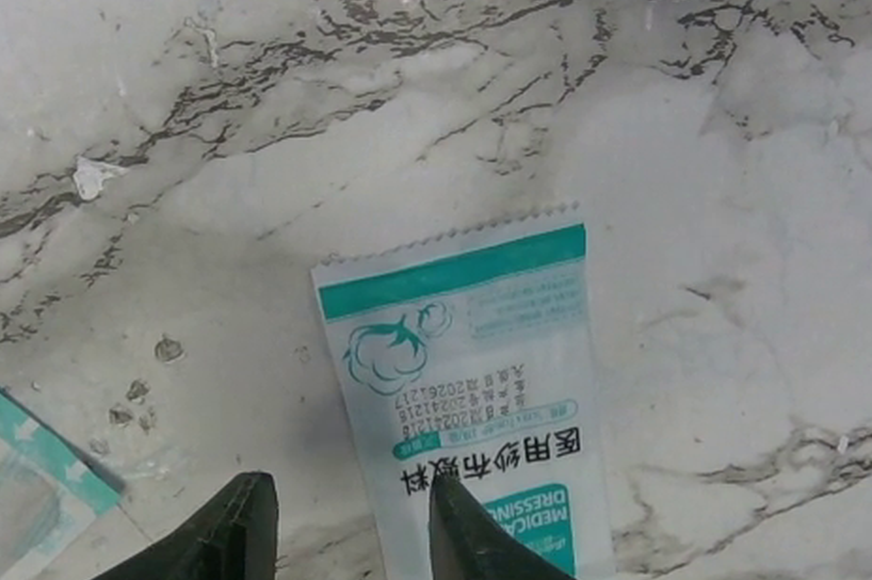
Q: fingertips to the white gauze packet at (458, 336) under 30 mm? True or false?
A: False
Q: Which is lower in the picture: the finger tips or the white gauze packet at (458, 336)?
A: The finger tips
